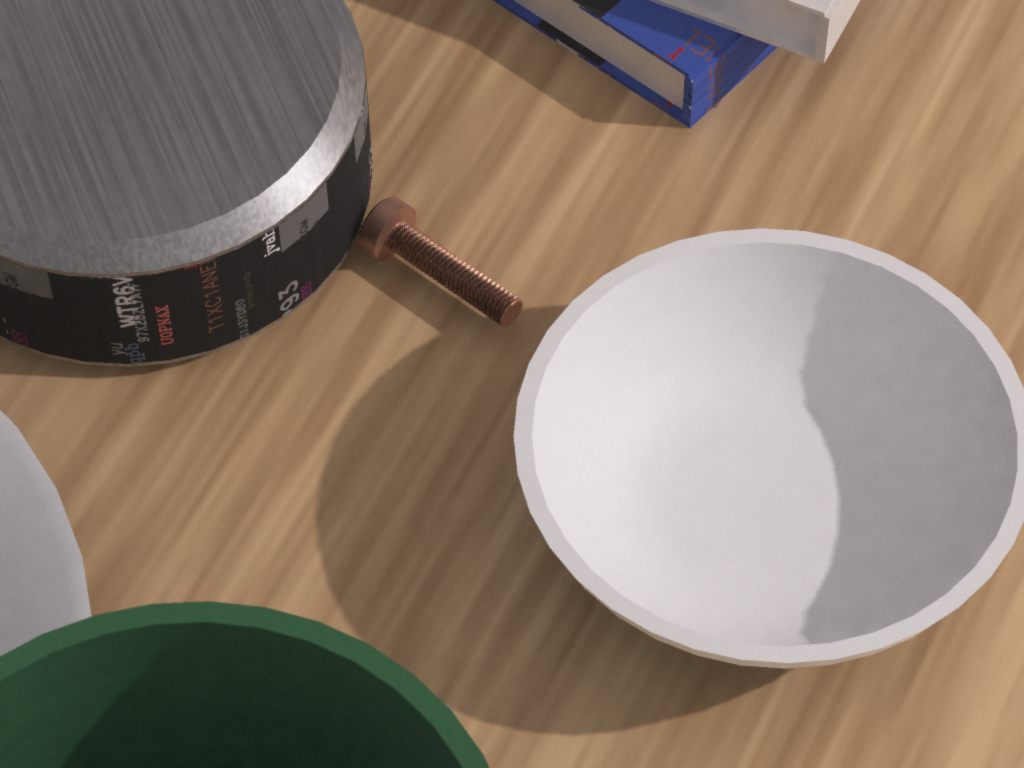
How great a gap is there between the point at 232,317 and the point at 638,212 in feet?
0.261

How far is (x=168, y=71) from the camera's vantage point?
0.527m

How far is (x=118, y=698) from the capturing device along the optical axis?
0.387 metres

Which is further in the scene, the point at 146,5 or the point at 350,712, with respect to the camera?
the point at 146,5

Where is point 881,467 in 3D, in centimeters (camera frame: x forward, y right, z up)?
(51.6, 6.3, -1.4)

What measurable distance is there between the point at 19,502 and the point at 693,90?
14.9 centimetres

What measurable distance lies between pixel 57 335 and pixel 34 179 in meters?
0.028

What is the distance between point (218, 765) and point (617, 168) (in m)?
0.188

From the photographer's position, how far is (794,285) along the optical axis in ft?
1.710

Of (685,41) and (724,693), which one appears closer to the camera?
(724,693)

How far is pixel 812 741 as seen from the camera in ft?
1.611

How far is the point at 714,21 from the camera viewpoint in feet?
1.834

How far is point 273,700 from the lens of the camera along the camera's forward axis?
0.389 meters

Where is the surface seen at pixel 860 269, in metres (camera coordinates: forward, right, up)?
(0.516, 0.060, 0.020)

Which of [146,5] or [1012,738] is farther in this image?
[146,5]

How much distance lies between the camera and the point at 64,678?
1.240ft

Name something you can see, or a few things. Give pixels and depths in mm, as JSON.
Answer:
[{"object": "bowl", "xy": [773, 447], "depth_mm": 519}]

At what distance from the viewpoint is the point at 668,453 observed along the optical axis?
0.518m
